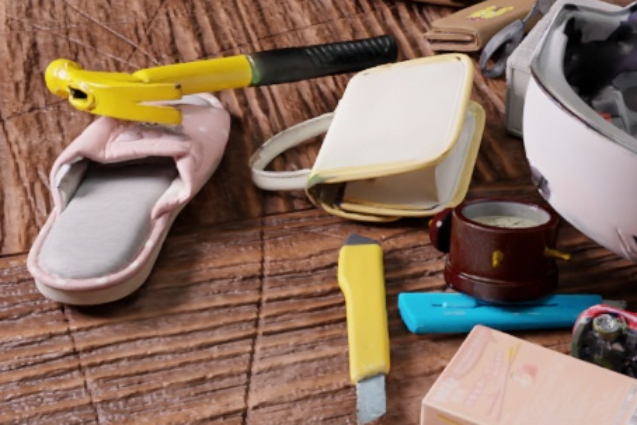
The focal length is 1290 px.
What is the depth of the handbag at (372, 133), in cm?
102.9
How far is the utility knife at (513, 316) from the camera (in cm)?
90.1
